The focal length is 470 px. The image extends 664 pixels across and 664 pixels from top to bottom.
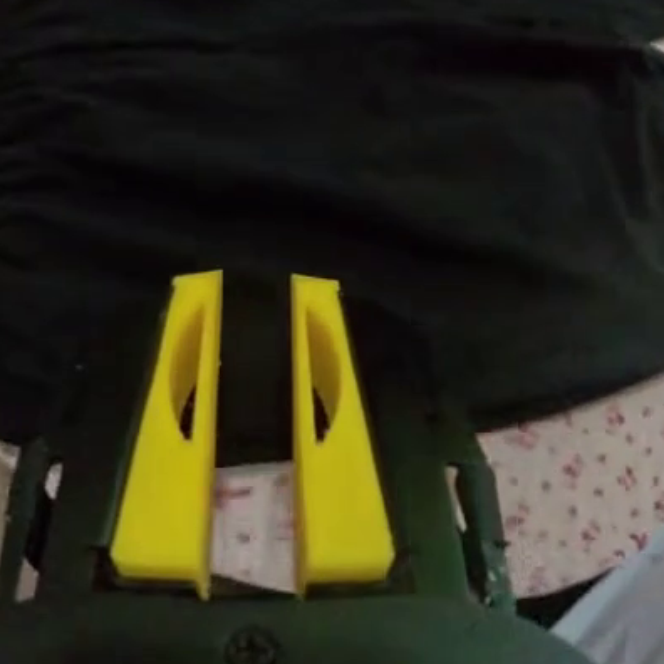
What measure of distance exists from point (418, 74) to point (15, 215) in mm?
256

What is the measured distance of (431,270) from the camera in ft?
0.852

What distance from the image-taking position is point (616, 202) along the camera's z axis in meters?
0.310

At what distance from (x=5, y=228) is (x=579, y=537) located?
38.0 centimetres

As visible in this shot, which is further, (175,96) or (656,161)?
(656,161)

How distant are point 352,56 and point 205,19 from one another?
0.098 m

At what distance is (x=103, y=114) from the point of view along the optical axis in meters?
0.218

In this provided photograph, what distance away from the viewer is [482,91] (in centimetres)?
28.6

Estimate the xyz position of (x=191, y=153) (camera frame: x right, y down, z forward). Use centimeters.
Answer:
(-7.2, -9.4, 22.8)

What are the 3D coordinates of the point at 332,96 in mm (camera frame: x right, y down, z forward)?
(4, -139, 258)

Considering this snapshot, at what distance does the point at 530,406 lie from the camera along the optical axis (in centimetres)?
26.9

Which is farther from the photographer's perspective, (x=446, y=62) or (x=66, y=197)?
(x=446, y=62)

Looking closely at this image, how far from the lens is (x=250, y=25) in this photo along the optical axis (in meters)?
0.255

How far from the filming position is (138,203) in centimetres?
21.9

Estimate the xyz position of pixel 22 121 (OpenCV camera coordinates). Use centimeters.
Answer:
(-16.8, -11.5, 20.5)

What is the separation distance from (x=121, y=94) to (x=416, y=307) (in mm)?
202

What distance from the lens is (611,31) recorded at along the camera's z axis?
1.156ft

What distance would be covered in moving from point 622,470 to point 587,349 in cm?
8.8

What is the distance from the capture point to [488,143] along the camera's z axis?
0.282 metres

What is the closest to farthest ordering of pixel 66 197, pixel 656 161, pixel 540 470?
pixel 66 197 < pixel 540 470 < pixel 656 161

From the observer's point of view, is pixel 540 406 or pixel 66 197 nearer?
pixel 66 197

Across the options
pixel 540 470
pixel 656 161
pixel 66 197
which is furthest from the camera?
pixel 656 161

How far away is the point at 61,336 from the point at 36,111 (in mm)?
129
